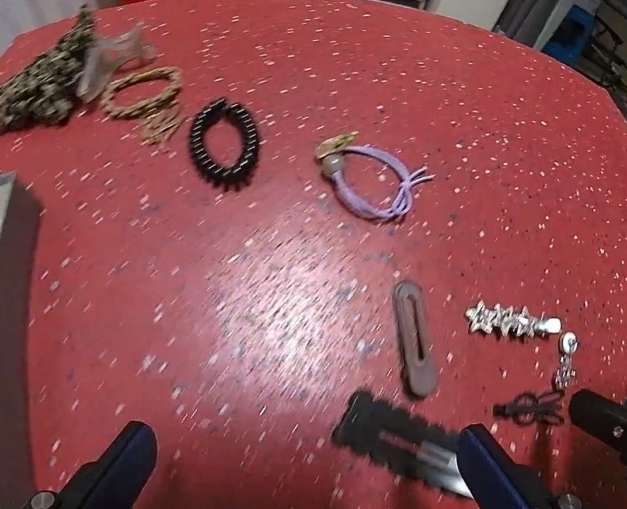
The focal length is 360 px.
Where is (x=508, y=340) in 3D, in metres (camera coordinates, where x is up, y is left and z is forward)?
(-0.043, -0.108, 0.174)

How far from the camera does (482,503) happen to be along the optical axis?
75 mm

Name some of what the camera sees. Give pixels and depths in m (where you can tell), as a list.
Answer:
- braided tan tie [142,97]
- brown oval clip [411,337]: 0.165 m
- purple tie [376,185]
- black serrated clip [389,441]: 0.141 m
- grey tray [8,272]: 0.134 m
- black coil tie [225,147]

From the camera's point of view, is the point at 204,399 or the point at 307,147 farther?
the point at 307,147

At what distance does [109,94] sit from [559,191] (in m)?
0.336

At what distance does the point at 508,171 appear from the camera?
22.5 centimetres

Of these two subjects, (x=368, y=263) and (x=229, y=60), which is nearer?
(x=368, y=263)

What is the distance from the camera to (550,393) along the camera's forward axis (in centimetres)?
16.3

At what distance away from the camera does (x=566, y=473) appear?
0.145 metres

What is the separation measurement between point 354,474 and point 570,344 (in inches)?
5.85

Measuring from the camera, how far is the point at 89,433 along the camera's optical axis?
0.431 ft

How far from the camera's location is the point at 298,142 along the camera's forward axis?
209 mm

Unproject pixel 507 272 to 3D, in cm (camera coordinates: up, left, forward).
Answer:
(-0.7, -11.4, 19.1)

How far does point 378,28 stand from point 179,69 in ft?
0.587

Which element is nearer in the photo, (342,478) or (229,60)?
(342,478)

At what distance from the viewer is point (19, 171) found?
18.7 centimetres

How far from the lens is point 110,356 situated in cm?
14.8

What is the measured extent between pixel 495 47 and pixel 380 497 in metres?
0.419
